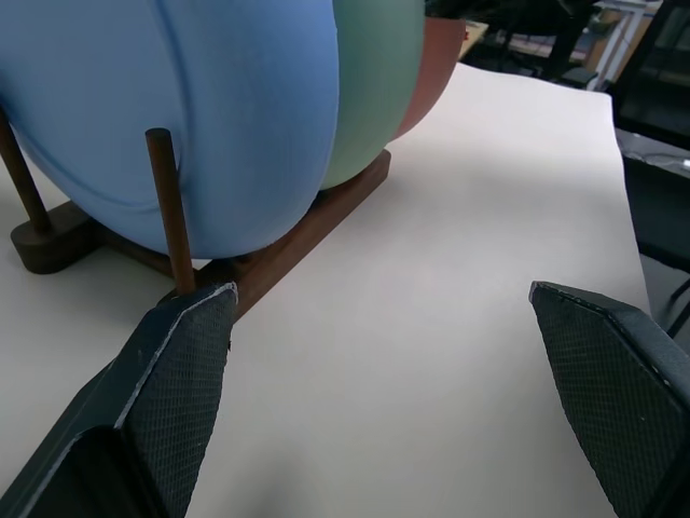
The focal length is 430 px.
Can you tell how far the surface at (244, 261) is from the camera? Approx. 215 mm
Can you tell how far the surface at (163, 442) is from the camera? Approx. 64 mm
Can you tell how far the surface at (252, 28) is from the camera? Approx. 115 mm
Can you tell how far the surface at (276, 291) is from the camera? Approx. 228 mm
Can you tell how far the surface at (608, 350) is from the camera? Approx. 72 mm
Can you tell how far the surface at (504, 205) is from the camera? Approx. 326 mm
